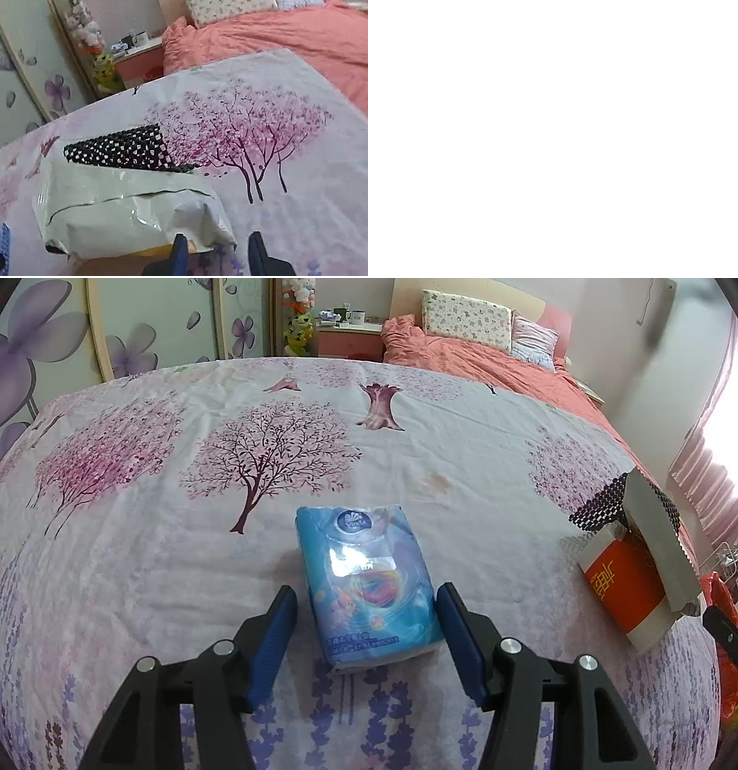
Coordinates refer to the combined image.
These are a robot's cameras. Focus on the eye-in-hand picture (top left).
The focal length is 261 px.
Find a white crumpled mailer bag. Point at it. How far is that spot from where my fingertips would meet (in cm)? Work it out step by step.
Where the fingertips would meet: pixel (222, 248), depth ≈ 12.9 cm
White crumpled mailer bag: pixel (131, 214), depth ≈ 12.3 cm
Forward = object depth − fingertip depth = 12.3 − 12.9 = -0.6 cm
Right of the fingertips ≈ -4.5 cm
Down from the fingertips ≈ -1.8 cm
Straight-line distance = √(forward² + right² + down²) = √((-0.6)² + (-4.5)² + (-1.8)²) = 4.9 cm
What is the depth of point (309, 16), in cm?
146.0
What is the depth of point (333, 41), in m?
1.092
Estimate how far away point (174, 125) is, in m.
0.299
